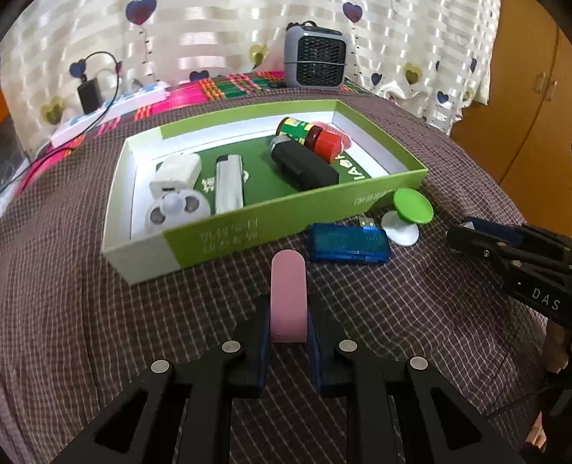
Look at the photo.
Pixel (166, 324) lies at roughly 11.1 cm from the camera.
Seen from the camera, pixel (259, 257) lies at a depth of 14.4 cm.
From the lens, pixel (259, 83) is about 39.8 cm away.
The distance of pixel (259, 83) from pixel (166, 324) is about 45.5 cm.
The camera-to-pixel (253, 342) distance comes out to 8.0 cm.
